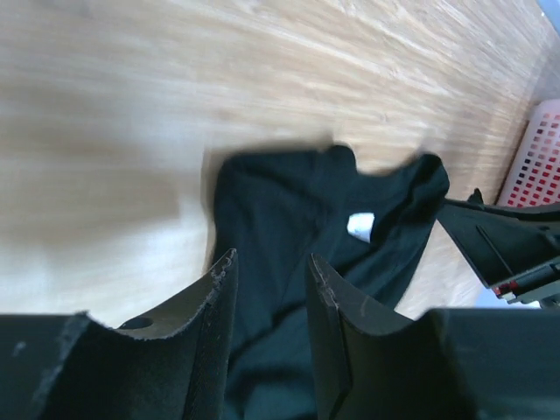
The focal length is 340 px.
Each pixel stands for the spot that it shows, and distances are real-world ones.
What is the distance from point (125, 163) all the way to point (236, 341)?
0.420 ft

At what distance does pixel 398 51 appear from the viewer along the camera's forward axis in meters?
0.22

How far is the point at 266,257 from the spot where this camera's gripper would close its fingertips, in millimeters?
52

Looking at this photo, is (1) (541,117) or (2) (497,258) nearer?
(2) (497,258)

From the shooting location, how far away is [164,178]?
5.84 inches

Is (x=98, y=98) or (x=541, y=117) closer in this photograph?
(x=98, y=98)

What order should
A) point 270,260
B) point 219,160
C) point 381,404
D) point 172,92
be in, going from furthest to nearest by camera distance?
point 270,260 > point 219,160 > point 172,92 > point 381,404

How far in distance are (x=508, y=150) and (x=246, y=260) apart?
461mm

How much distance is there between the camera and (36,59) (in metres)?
0.10

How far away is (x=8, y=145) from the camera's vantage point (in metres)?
0.11

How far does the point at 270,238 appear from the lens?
0.650 feet

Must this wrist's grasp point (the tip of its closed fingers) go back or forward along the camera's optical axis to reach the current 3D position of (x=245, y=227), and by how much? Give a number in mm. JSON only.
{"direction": "forward", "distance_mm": 33}

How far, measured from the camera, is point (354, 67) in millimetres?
202

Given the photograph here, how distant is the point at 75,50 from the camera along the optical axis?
0.11 m

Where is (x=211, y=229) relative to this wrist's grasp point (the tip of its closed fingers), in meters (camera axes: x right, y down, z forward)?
(-0.032, -0.009, 0.027)

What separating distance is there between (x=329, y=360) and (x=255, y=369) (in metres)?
0.17

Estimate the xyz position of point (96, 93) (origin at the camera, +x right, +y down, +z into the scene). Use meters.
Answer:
(-0.064, -0.041, 0.119)

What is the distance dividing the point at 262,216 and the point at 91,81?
101 millimetres

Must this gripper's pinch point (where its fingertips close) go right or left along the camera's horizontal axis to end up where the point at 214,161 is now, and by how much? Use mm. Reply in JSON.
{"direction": "left", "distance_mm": 28}

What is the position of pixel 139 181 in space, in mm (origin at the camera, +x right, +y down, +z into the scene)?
(-58, -13, 142)

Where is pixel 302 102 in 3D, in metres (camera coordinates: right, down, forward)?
(0.012, -0.059, 0.185)

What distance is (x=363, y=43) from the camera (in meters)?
0.20

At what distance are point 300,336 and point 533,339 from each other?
229 millimetres

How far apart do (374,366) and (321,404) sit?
0.176 feet

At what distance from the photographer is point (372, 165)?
0.840ft

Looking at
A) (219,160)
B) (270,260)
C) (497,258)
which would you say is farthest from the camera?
(497,258)

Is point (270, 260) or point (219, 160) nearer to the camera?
point (219, 160)
